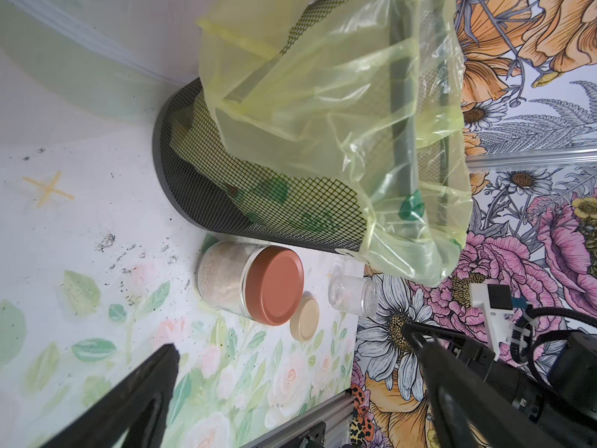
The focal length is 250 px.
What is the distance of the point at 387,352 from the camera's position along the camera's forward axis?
2.602ft

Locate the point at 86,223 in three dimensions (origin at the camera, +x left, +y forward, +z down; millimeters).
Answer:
(190, 230, -1)

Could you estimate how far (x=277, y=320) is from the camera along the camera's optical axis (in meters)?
0.277

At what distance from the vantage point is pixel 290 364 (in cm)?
49.9

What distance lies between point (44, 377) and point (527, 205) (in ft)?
3.355

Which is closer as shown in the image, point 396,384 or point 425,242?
point 425,242

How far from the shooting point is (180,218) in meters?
0.300

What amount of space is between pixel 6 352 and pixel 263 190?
225mm

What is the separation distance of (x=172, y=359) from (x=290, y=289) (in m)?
0.204

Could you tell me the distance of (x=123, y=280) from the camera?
256 millimetres

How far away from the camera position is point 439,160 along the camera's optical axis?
288 mm

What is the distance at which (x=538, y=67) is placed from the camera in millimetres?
485

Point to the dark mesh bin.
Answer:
(224, 202)

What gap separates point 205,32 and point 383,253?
146 mm

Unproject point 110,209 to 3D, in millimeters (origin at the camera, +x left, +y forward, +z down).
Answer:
(180, 244, -13)

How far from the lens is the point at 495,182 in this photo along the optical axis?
2.536 feet

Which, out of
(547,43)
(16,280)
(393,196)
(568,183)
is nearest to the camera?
(393,196)

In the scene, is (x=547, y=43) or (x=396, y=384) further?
(x=396, y=384)
